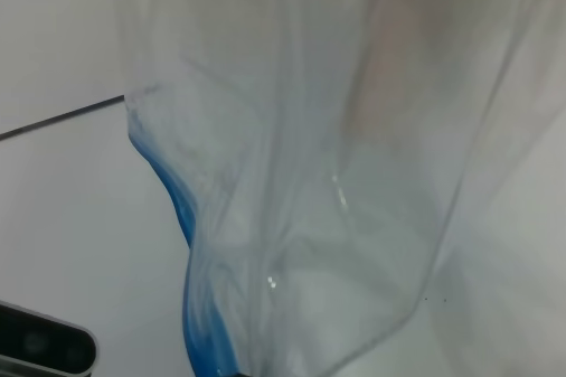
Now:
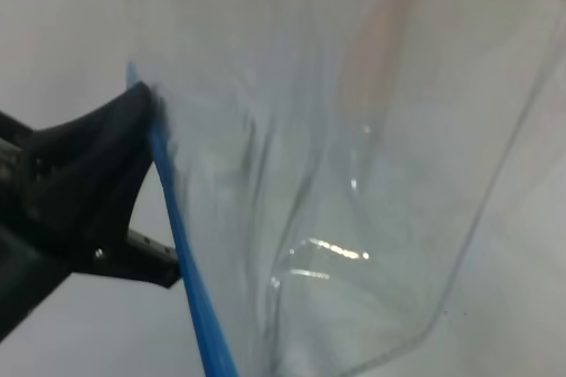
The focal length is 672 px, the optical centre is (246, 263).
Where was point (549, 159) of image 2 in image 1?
[532, 146]
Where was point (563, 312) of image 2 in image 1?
[544, 299]
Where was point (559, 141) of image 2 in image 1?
[542, 127]
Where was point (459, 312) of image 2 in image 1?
[442, 300]
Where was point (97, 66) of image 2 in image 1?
[82, 52]
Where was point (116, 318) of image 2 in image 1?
[102, 307]
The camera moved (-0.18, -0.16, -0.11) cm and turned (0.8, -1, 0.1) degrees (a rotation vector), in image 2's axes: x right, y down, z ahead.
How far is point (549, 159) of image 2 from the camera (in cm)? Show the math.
Same point in image 1: (532, 146)
Lens distortion: small
With the camera's turn undone = (532, 146) rotated by (-0.8, 1, -0.1) degrees = (545, 154)
Parallax in y = 154 − 159 = -5 px, too small to triangulate
Depth by eye ≈ 26.0 cm
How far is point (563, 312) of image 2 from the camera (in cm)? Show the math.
Same point in image 1: (544, 299)
Lens distortion: small
With the camera's turn undone = (544, 299) rotated by (-0.8, 1, -0.1) degrees = (558, 308)
Parallax in x = 558 − 563 = -5 px, too small to triangulate
Depth by eye ≈ 28.6 cm
